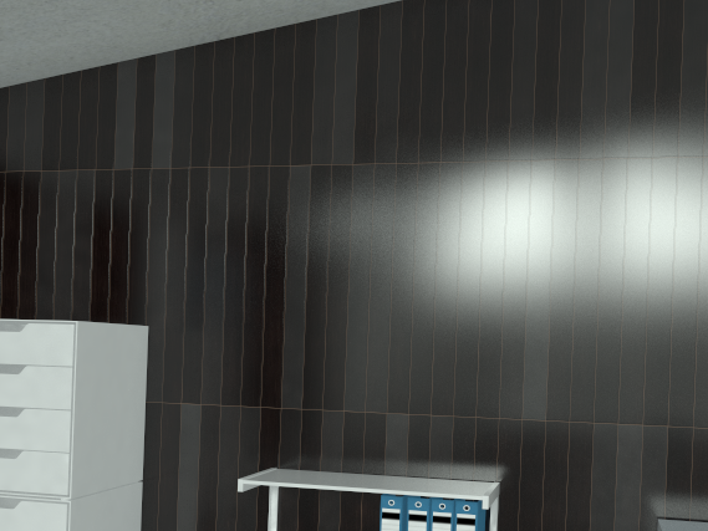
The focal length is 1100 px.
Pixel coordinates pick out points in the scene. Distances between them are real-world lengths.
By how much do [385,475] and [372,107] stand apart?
4.26ft

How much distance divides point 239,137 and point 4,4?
0.97 metres

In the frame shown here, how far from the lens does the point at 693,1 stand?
3791mm

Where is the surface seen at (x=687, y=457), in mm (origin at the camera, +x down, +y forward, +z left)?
(622, 3638, -1073)

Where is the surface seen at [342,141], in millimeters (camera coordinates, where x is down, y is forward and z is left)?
(-440, 3984, 43)

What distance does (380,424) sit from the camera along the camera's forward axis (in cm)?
385

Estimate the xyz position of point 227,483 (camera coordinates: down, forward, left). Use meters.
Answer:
(0.79, 3.96, 0.46)

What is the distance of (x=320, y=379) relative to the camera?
391 centimetres

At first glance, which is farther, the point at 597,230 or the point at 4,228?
the point at 4,228

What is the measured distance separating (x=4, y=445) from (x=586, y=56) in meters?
2.33

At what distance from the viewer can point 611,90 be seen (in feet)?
12.5

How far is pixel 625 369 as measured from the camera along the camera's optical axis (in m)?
3.70

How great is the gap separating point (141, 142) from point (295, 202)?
653 millimetres

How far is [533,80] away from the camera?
12.7 ft

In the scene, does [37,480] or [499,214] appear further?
[499,214]

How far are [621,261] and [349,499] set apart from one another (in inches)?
48.3

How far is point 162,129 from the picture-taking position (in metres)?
4.14

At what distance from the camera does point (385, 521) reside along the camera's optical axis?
137 inches

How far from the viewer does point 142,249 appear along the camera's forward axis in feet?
13.5

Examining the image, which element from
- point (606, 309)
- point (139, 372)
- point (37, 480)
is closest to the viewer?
point (37, 480)

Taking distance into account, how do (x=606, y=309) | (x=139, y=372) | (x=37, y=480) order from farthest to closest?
(x=139, y=372) → (x=606, y=309) → (x=37, y=480)

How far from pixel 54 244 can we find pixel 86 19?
2.98 ft
